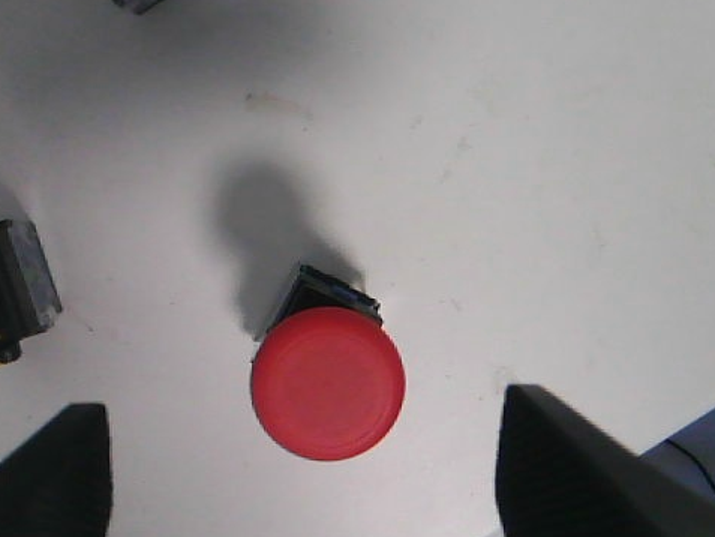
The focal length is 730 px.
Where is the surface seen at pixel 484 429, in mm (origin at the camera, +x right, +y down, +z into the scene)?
(46, 58, 272)

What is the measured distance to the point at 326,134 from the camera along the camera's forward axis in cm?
25.2

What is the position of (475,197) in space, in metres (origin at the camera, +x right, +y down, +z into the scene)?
(0.042, -0.025, 0.260)

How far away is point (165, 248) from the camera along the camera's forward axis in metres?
0.25

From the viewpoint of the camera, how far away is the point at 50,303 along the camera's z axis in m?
0.23

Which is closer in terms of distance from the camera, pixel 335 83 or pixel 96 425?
pixel 96 425

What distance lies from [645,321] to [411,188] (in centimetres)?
9.8

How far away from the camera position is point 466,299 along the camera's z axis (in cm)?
26.4

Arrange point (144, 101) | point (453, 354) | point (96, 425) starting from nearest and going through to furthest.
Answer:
point (96, 425) → point (144, 101) → point (453, 354)

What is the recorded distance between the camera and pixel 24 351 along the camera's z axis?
25.2 centimetres

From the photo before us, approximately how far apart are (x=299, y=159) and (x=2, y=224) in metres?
0.10

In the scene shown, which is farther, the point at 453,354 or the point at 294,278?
the point at 453,354

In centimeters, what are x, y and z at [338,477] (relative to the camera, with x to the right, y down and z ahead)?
(-0.7, 7.5, 26.8)

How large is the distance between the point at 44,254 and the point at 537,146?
0.17m

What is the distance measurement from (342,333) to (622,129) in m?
0.14

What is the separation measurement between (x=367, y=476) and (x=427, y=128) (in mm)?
126

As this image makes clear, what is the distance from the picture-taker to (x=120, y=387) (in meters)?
0.26

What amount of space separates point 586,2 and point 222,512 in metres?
0.22

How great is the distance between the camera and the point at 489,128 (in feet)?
0.84

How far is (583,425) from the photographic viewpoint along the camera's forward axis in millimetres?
100

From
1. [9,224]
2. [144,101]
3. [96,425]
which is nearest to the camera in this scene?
[96,425]

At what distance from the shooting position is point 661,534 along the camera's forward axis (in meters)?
0.07
